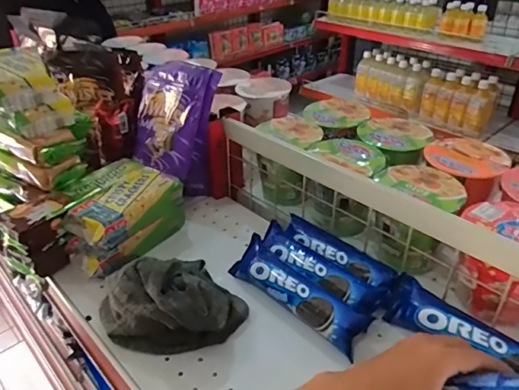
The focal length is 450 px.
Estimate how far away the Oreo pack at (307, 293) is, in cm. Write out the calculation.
Edge pixels: (244, 254), (357, 335)
Physical size: about 16.3 cm
Size in pixels = sqrt((357 - 244)^2 + (335 - 254)^2) = 139 px
Depth = focal length * physical size / size in pixels = 450 * 16.3 / 139 = 52.8 cm
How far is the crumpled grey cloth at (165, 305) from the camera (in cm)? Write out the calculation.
Edge pixels: (100, 303), (248, 311)
Physical size: about 16.9 cm
Size in pixels = sqrt((248 - 100)^2 + (311 - 303)^2) = 148 px
Depth = focal length * physical size / size in pixels = 450 * 16.9 / 148 = 51.4 cm
